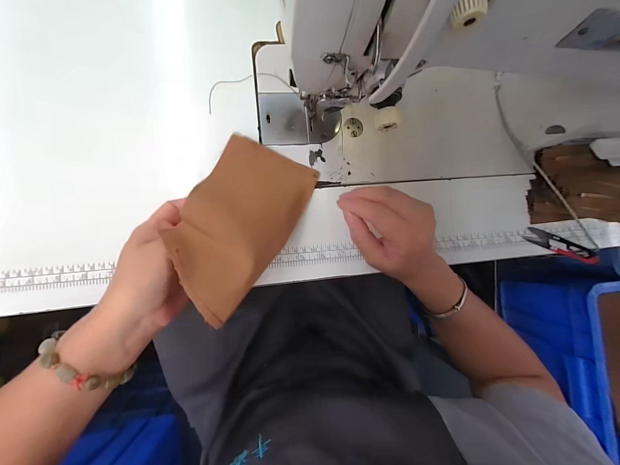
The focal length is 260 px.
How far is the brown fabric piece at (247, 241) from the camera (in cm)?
26.8
